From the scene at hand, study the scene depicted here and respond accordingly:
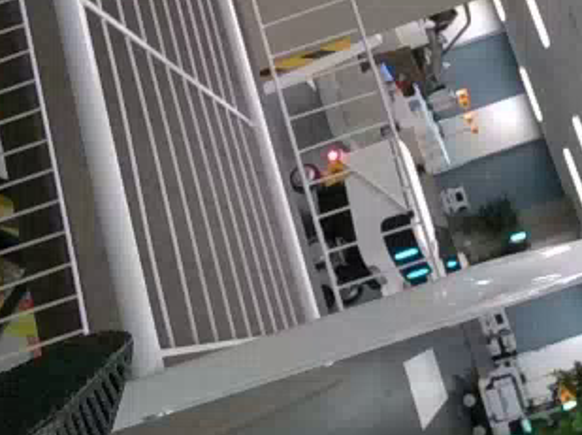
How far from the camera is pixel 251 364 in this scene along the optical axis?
29.2 centimetres

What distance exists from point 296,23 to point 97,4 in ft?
6.143

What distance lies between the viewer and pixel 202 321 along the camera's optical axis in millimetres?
381

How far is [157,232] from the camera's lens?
36.1 centimetres

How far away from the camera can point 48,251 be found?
0.615 metres

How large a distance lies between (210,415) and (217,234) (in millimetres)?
334

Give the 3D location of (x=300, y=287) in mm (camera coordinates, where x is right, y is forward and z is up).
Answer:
(8, 545, -49)

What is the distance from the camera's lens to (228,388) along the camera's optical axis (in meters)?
0.294

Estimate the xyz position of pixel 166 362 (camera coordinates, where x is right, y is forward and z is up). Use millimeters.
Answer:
(-52, 345, -63)

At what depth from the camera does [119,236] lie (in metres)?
0.316

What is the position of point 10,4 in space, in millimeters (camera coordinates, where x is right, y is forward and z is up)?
(-236, 664, 183)

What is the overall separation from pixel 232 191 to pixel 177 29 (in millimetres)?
108

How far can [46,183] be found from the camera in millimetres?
627

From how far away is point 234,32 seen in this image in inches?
22.95

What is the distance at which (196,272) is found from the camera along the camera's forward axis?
39.3 centimetres

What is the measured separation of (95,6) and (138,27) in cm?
4.6
